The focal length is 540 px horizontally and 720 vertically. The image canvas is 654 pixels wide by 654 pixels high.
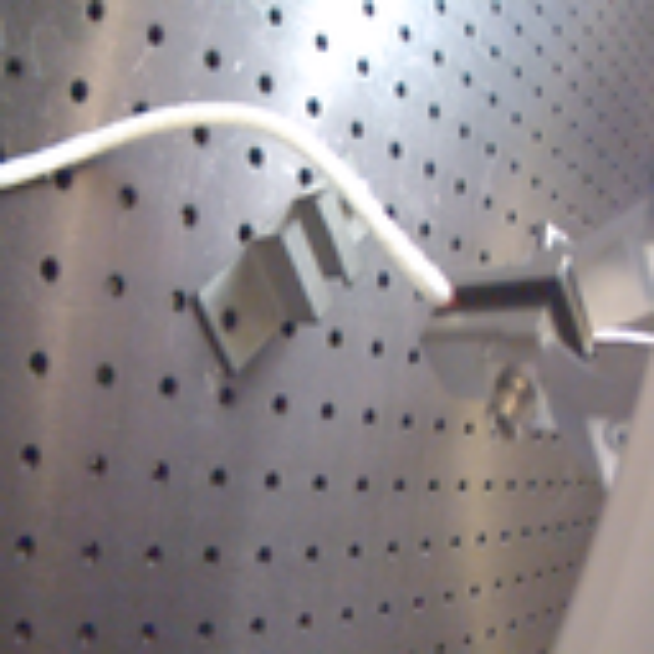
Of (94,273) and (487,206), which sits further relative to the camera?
(487,206)

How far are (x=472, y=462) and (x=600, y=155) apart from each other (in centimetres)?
23.3

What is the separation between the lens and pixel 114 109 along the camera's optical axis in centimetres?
17.6

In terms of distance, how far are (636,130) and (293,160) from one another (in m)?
0.373

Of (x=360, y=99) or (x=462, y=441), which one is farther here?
(x=462, y=441)

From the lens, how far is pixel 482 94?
0.965 feet

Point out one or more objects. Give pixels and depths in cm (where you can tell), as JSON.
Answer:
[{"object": "cable", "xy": [181, 114]}, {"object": "grey clip", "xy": [273, 283], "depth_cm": 21.1}]

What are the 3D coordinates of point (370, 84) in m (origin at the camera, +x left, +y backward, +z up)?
(-0.018, -0.244, 0.088)

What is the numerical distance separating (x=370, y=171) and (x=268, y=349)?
0.266 feet

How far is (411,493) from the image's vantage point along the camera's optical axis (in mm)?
267

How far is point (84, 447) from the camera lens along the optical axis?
0.569 ft

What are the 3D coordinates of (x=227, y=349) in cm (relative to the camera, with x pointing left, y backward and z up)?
(4.0, -20.2, -0.5)

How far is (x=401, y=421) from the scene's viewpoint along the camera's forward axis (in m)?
0.261

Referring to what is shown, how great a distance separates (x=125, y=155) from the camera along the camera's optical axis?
7.05 inches

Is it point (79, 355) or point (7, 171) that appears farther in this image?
point (79, 355)

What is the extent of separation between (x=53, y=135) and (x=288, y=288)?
0.097 meters

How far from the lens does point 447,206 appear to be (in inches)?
10.89

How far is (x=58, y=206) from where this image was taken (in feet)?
0.545
